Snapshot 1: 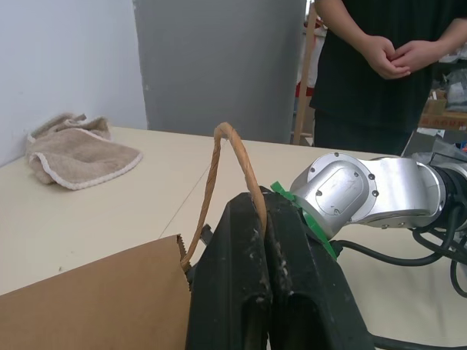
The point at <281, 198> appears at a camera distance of 3 in.
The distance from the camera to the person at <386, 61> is 30 in.
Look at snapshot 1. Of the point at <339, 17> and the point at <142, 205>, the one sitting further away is the point at <339, 17>.
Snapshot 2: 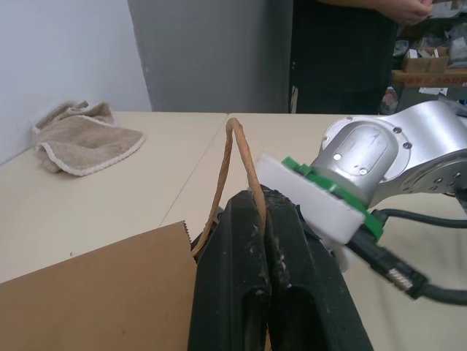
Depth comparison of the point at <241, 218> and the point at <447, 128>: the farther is the point at <447, 128>.
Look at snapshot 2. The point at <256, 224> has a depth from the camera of 3 in.
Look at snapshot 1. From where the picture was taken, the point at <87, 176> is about 22 in away.
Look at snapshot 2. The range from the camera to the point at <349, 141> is 8 in.
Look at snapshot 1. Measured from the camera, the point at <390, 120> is 34 in away.
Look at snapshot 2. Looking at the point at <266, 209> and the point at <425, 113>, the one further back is the point at <425, 113>.
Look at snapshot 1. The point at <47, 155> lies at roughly 23 in from the camera.
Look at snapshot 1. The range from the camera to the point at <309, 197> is 9 in.
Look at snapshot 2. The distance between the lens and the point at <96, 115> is 27 in.
